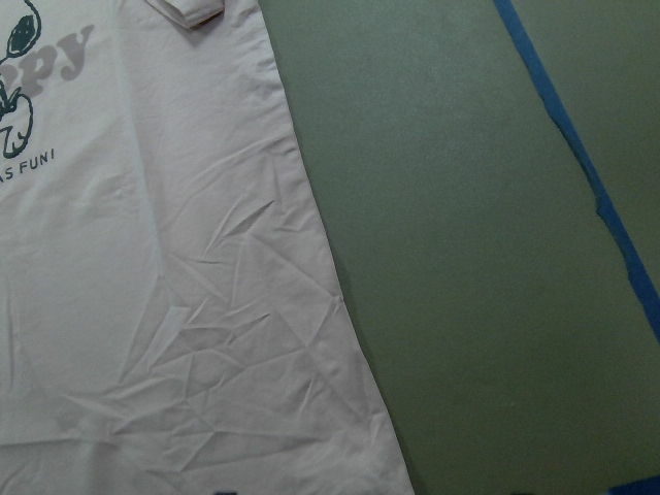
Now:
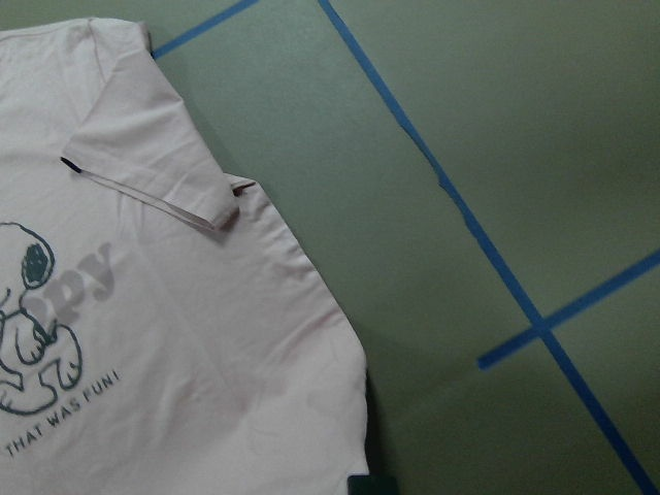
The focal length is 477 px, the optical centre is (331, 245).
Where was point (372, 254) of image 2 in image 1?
[475, 293]
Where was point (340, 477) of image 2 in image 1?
out of view
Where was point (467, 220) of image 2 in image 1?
[632, 272]
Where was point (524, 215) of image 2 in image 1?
out of view
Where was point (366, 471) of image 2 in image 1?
out of view
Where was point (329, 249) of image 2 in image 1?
[413, 273]
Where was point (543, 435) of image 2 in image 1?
out of view
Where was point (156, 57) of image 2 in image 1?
out of view
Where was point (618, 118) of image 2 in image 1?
out of view
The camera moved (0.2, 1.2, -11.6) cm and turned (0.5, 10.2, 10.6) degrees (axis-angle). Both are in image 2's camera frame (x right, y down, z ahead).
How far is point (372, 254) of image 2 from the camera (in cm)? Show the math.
Same point in image 1: (475, 293)
Lens distortion: small
Without the rotation = (475, 293) rotated by (-0.5, -10.2, -10.6) degrees = (393, 277)
Parallax in y = 277 − 254 = 23 px
Pixels from centre = 277 − 245 = 32 px
Depth = (focal length × move down − pixels from centre × move ahead) / parallax = (477 × 1.2 − 32 × (-11.6)) / 23 = (572.4 − (-371.2)) / 23 = 943.6 / 23 = 41.0 cm
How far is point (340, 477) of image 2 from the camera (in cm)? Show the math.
Same point in image 1: out of view, so can't triangulate
Depth ≈ 33.1 cm
